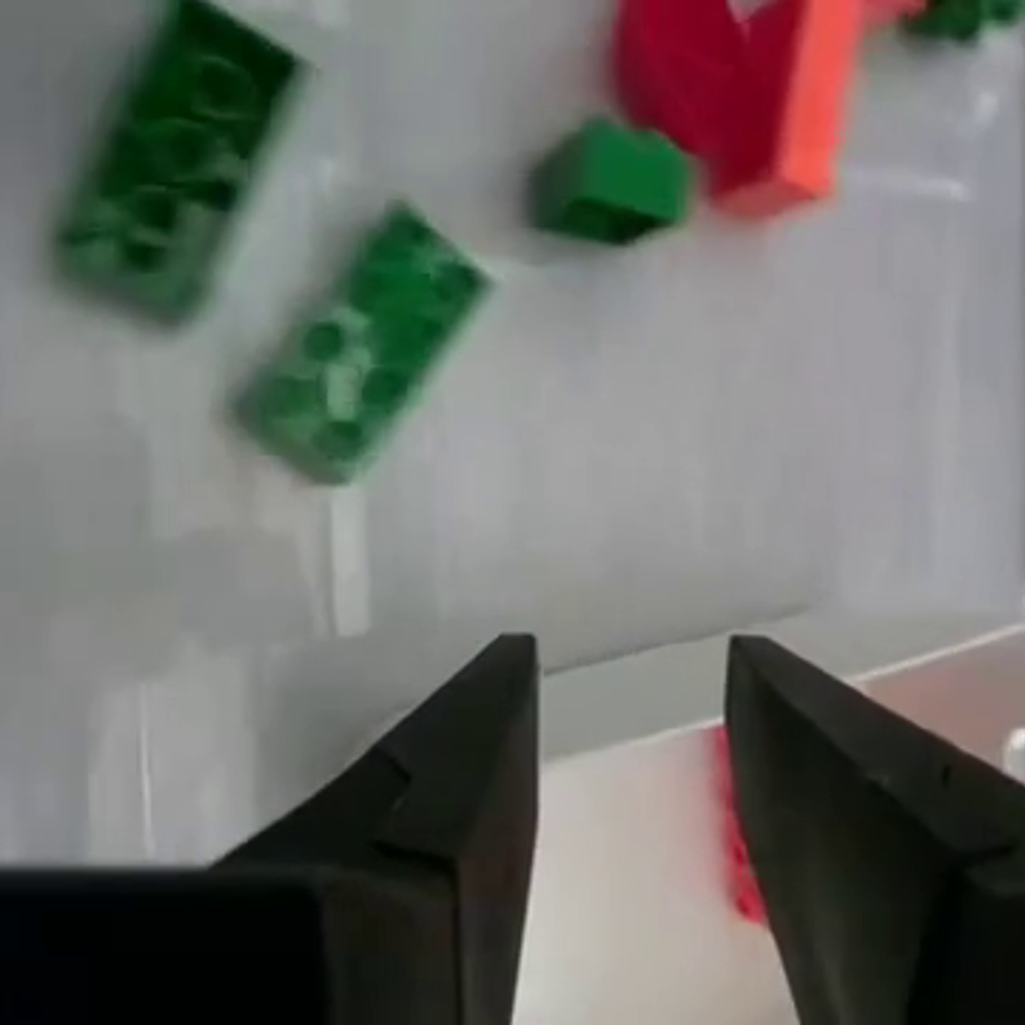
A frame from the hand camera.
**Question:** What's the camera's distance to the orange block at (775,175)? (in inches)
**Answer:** About 10.4in from the camera.

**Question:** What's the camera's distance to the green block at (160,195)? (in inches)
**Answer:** About 8.1in from the camera.

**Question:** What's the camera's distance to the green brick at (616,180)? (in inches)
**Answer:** About 9.4in from the camera.

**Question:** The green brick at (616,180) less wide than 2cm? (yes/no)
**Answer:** no

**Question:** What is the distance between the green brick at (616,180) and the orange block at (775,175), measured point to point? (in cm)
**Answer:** Somewhere around 5.5cm.

